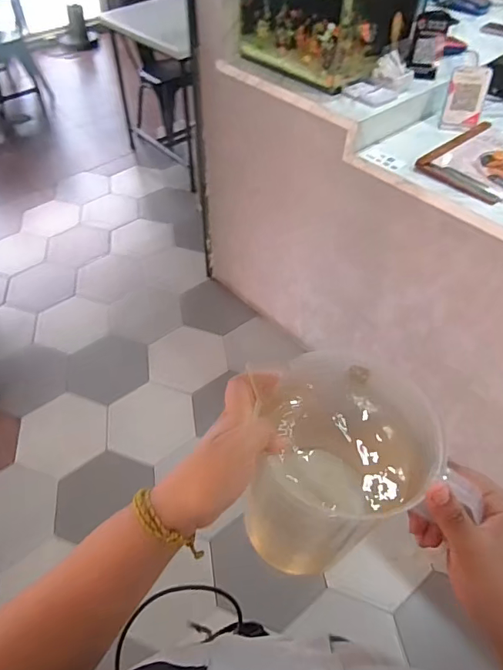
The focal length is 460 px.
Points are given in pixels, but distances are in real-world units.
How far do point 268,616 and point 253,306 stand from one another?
1.223 meters

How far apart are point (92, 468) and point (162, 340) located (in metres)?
0.641

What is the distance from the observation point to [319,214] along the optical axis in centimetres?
161.6

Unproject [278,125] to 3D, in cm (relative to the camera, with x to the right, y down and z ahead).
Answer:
(8.2, -66.6, 152.2)

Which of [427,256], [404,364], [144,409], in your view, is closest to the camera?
[427,256]

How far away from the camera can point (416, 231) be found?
125.8 centimetres

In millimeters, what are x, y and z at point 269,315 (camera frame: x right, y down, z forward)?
(76, -81, 2021)

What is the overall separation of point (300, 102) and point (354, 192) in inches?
11.57

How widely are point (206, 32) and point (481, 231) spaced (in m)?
1.133

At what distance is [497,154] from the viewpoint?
1248mm

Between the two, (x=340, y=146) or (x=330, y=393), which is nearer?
(x=330, y=393)

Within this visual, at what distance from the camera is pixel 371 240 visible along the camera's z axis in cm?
145.5

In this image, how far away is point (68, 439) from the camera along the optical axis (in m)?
1.624

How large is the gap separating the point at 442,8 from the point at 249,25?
0.819 meters

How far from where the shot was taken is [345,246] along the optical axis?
1573 millimetres

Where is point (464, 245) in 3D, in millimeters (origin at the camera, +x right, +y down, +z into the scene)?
(520, -218, 1184)

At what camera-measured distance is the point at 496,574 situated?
319 mm

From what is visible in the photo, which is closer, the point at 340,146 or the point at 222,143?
the point at 340,146

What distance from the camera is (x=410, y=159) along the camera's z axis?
1.242 metres

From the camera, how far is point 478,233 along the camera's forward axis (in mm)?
1133

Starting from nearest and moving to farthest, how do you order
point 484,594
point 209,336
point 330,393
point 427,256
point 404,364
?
point 484,594 < point 330,393 < point 427,256 < point 404,364 < point 209,336

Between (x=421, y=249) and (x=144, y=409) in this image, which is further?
(x=144, y=409)

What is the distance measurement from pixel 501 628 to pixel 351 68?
4.674ft
